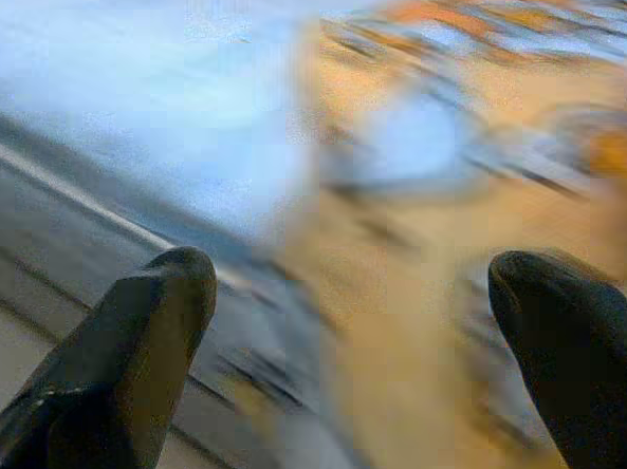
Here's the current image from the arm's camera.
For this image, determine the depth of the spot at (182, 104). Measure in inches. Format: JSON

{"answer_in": 14.2}

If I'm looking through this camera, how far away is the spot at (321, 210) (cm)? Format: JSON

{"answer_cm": 23.8}

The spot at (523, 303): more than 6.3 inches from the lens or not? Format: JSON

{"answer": false}

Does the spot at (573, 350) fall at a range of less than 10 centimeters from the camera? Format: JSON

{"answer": true}

